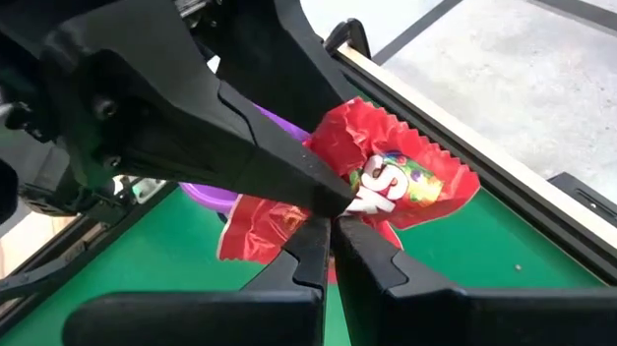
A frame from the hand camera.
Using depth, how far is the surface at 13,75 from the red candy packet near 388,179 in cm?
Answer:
9.6 centimeters.
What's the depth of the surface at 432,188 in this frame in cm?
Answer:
10.0 centimeters.
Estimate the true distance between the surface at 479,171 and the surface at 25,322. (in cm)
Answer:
63.0 centimeters.
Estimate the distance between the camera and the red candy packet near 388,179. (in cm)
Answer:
10.0 centimeters.
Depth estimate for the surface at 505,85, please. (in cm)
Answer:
124.5 centimeters.
